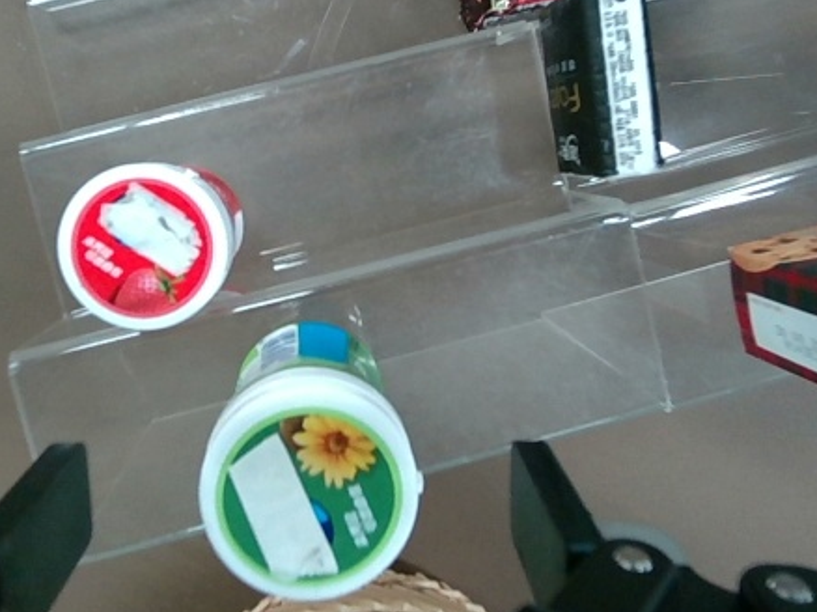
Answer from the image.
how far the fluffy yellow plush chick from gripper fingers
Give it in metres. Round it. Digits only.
not visible
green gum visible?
yes
